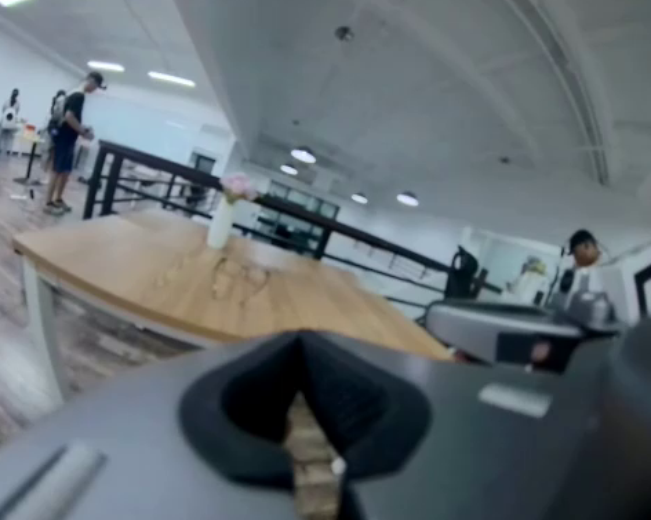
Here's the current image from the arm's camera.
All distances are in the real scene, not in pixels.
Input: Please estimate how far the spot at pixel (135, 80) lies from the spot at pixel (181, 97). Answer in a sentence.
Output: I'd say 129 centimetres.
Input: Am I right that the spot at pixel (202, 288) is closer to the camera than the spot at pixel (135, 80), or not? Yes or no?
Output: yes
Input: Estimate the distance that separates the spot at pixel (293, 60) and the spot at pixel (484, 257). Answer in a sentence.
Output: I get 665 centimetres.
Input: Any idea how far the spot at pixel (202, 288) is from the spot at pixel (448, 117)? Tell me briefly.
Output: Best guess: 448 centimetres.
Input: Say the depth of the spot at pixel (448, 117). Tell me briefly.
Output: Looks like 303 centimetres.
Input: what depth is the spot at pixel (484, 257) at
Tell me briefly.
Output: Roughly 536 centimetres from the viewpoint.
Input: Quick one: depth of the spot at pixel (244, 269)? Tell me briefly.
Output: 64 centimetres, roughly.
